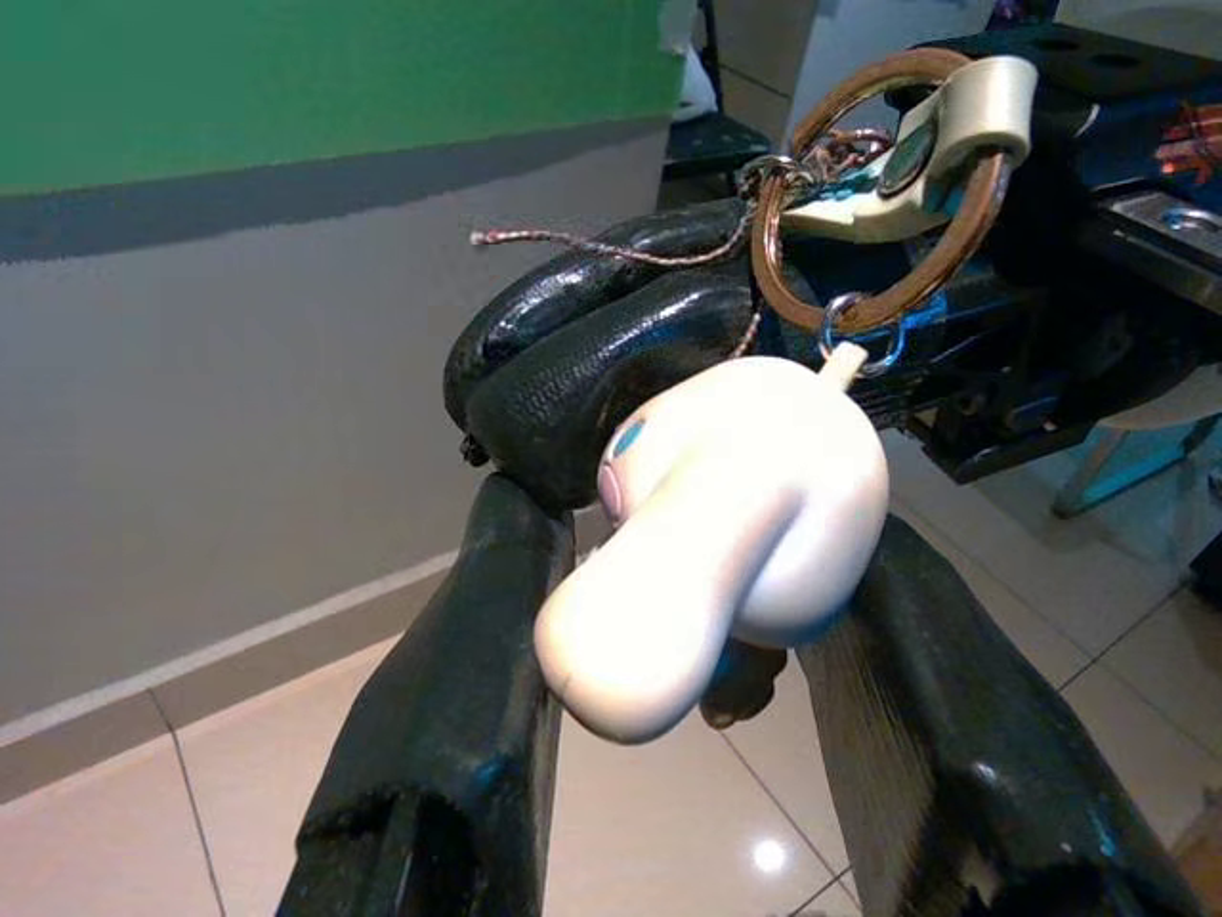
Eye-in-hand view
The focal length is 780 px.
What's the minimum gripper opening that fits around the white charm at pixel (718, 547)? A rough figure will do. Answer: about 4 centimetres
